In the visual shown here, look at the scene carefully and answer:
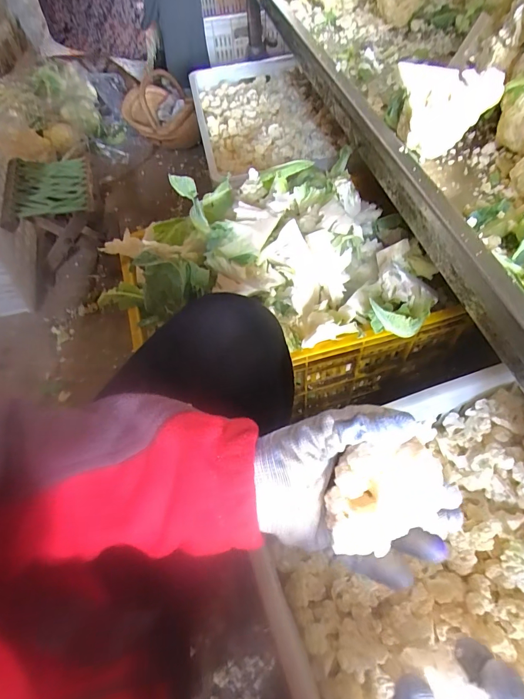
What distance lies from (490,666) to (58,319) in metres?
0.962

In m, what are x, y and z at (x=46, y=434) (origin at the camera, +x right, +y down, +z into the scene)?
(-0.145, 0.057, 0.255)

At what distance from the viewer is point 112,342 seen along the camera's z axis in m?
0.853

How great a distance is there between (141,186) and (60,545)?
3.973 feet

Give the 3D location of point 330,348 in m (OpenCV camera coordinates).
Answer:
(0.091, -0.001, 0.500)

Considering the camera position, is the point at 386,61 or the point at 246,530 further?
the point at 386,61

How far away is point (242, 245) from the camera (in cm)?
49.6

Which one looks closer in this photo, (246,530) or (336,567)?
(246,530)

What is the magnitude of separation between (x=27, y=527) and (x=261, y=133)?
79.9 centimetres

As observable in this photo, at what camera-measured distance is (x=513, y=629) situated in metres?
0.374

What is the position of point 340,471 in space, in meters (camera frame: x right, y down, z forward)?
(0.048, 0.075, 0.231)

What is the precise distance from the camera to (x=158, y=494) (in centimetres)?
23.6

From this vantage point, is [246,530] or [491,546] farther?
[491,546]

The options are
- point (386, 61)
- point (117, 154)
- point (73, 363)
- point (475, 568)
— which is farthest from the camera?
point (117, 154)

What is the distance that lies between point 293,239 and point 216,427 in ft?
1.112

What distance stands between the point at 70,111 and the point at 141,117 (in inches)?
10.78

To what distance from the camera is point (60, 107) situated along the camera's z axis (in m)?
1.352

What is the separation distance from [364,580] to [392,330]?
0.288m

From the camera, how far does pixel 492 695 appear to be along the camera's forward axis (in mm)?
171

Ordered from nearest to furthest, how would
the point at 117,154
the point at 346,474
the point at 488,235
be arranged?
1. the point at 346,474
2. the point at 488,235
3. the point at 117,154

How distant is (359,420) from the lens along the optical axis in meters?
0.217

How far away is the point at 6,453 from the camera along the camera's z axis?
237 millimetres

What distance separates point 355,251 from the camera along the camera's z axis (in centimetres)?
56.6
